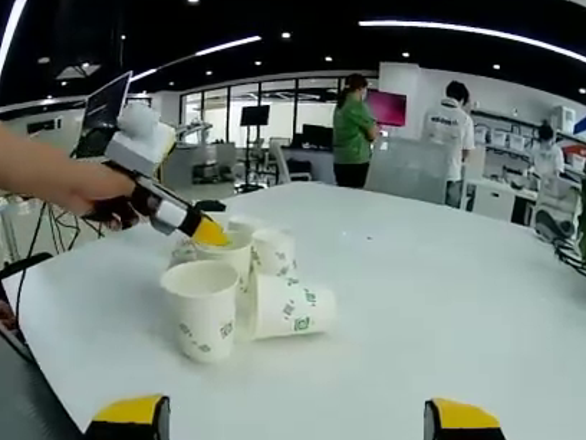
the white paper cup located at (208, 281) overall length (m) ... 0.094
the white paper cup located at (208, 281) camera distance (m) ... 0.283
